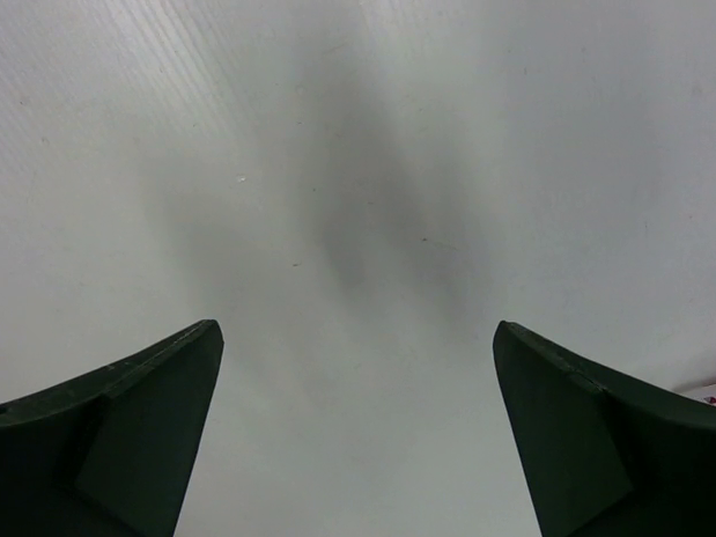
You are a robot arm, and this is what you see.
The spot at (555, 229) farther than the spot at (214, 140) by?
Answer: 1.4 in
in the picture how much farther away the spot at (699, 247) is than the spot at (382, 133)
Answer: 1.7 in
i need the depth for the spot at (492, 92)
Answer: 7.9 in
